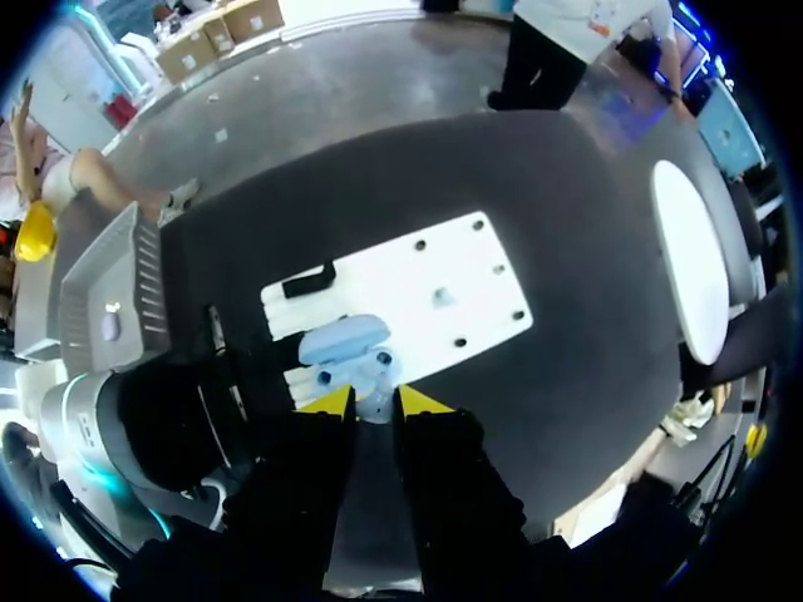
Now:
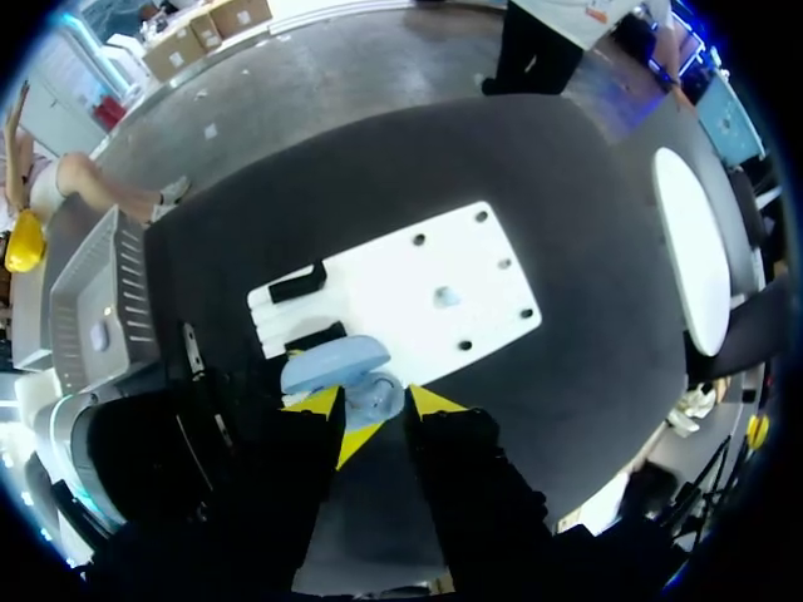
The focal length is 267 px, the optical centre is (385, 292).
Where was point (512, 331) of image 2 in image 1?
[505, 331]
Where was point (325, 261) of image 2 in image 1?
[335, 262]
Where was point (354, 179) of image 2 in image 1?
[362, 189]
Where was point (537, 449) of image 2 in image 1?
[529, 445]
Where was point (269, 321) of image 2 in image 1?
[280, 315]
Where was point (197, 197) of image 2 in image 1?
[209, 200]
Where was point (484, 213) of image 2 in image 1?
[481, 223]
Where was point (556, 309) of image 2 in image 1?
[547, 312]
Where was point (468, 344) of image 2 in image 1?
[463, 341]
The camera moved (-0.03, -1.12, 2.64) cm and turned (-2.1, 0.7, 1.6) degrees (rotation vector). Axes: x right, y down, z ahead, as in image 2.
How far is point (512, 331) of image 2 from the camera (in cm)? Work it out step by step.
Same point in image 1: (505, 331)
Lens distortion: too large to triangulate
Depth: about 26.1 cm
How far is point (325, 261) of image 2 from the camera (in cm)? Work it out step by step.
Same point in image 1: (335, 262)
Lens distortion: small
With the camera's turn undone = (335, 262) rotated by (2.1, -0.7, -1.6) degrees = (330, 253)
Disparity in y = 253 - 261 = -8 px, too small to triangulate
Depth: about 27.4 cm
